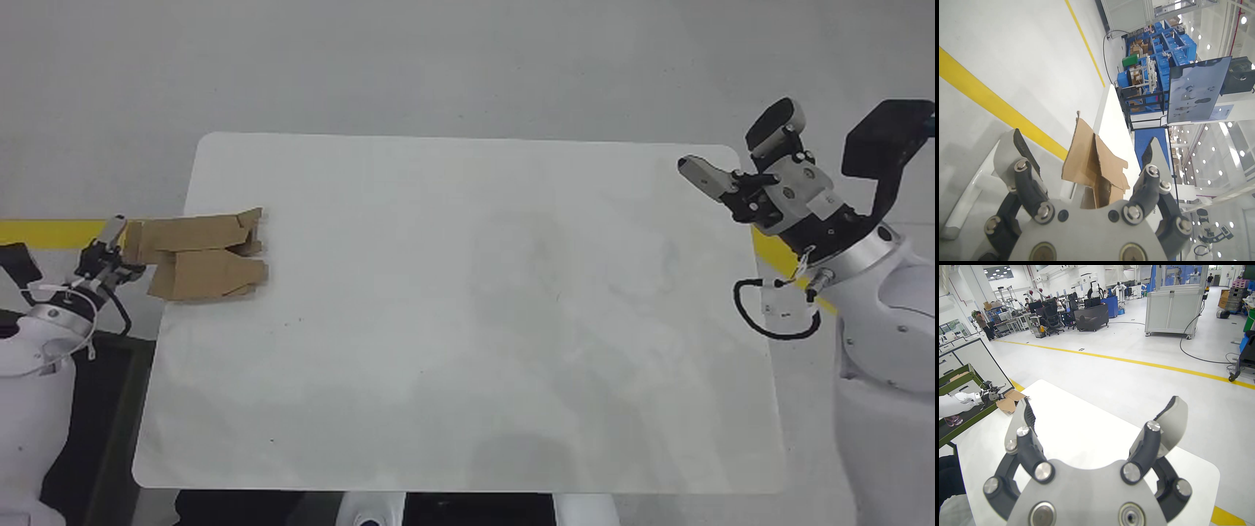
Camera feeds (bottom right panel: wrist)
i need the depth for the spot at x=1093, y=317 Looks like 3376 millimeters.
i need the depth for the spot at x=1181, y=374 Looks like 1647 millimeters.
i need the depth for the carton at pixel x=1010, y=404 Looks like 667 millimeters.
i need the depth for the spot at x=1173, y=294 Looks like 2204 millimeters.
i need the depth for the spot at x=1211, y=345 Looks like 2166 millimeters.
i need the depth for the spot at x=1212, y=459 Looks like 802 millimeters.
